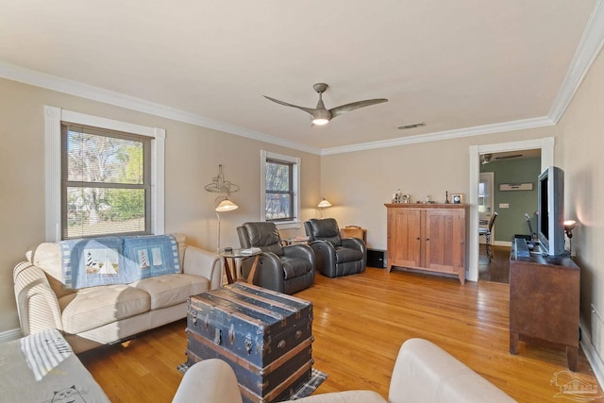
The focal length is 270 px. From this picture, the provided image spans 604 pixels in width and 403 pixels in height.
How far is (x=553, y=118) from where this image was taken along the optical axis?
380cm

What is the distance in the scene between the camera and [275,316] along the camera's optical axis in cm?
180

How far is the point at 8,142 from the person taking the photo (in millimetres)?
2508

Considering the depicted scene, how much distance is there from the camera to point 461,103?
3.40 metres

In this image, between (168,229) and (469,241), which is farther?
(469,241)

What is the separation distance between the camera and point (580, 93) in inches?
102

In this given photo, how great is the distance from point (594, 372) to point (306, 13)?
3354 millimetres

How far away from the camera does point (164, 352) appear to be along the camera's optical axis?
92.4 inches

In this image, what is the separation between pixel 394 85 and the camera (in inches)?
113

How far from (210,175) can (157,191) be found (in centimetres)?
85

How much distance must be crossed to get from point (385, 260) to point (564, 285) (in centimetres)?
317

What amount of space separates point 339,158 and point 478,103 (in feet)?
10.1

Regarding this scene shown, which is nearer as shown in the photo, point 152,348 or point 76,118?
point 152,348

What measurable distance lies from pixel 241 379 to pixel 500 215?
8297 millimetres

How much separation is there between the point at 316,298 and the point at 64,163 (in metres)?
3.26

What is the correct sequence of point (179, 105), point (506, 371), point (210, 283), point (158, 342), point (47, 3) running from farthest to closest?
point (179, 105)
point (210, 283)
point (158, 342)
point (506, 371)
point (47, 3)

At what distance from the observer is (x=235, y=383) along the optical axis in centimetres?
105

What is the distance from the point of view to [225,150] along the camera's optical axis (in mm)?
4371

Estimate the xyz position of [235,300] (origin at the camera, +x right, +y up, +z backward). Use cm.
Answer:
(-50, -75, -206)

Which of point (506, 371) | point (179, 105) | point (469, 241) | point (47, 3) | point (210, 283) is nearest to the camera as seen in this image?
point (47, 3)

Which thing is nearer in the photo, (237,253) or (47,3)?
(47,3)

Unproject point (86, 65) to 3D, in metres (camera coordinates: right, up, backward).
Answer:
(-1.97, 1.24, -2.51)

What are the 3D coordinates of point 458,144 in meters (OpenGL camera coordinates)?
(2.68, 0.97, -4.70)
